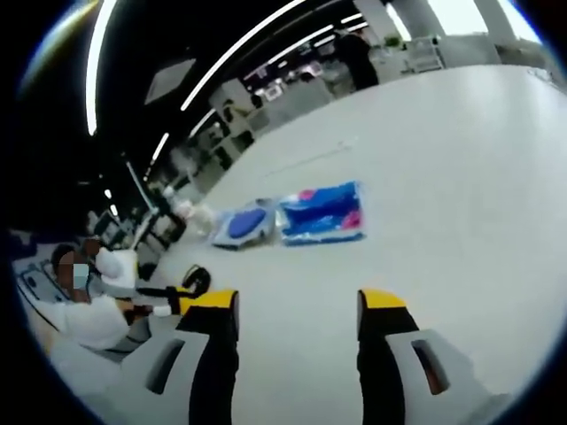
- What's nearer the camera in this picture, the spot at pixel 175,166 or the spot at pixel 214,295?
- The spot at pixel 214,295
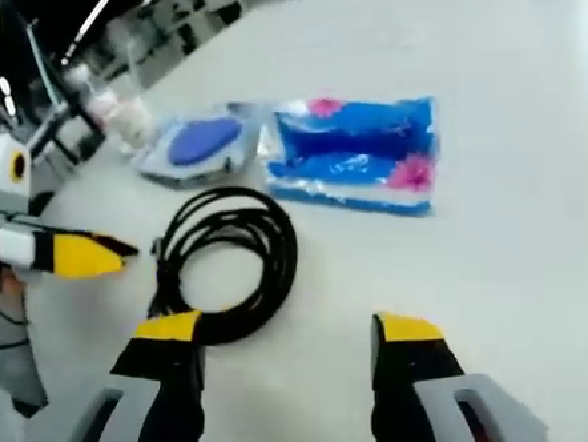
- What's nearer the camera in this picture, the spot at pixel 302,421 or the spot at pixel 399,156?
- The spot at pixel 302,421
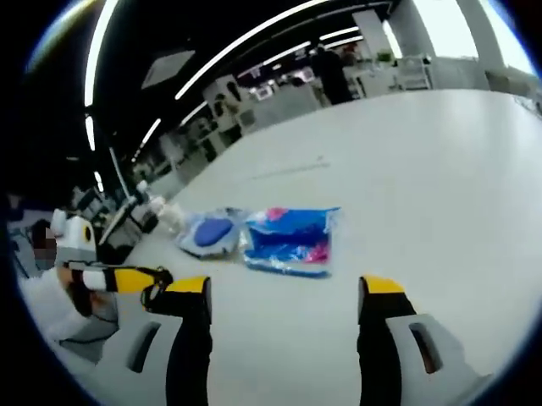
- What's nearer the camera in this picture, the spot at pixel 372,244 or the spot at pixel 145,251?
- The spot at pixel 372,244
